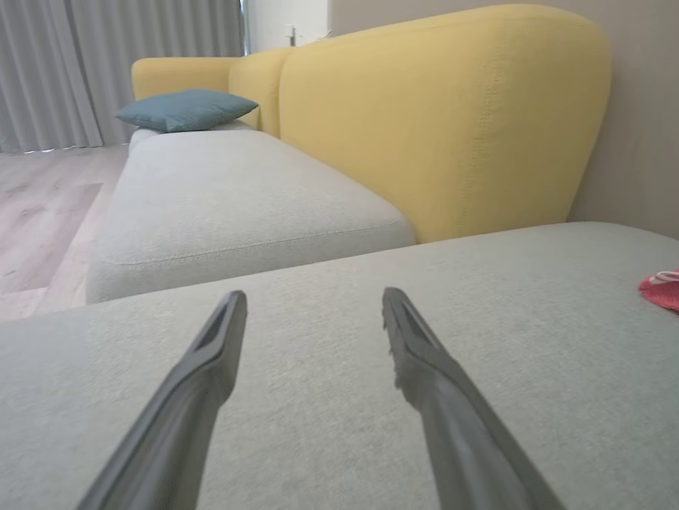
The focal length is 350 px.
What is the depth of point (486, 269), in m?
0.37
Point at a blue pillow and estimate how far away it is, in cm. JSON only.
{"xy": [188, 110], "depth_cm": 143.3}
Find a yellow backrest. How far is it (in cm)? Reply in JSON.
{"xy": [445, 105], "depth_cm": 57.6}
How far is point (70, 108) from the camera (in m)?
2.91
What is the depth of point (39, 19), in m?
2.57
